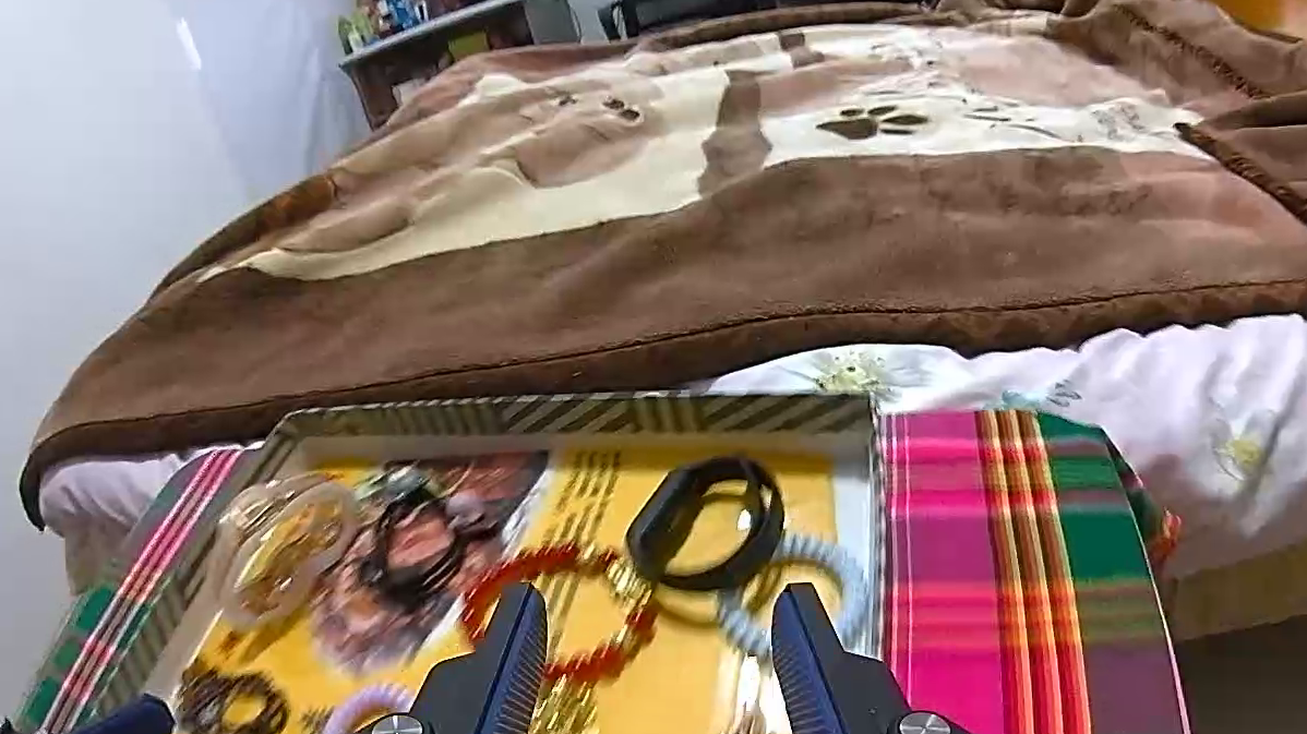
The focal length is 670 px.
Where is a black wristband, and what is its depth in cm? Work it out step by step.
Position in the image: (661, 528)
Endpoints: (632, 523), (783, 523)
Span in pixels = 783 - 632 = 151 px
Real span ≈ 5.8 cm
Depth = focal length × real span / span in pixels = 670 × 5.8 / 151 = 25.7 cm
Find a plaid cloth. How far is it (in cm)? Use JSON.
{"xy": [1026, 616], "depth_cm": 20.7}
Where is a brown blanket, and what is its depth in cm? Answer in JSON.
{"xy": [1038, 164], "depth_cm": 57.0}
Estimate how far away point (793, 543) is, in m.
0.246
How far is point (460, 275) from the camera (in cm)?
61.6
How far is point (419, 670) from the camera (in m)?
0.245
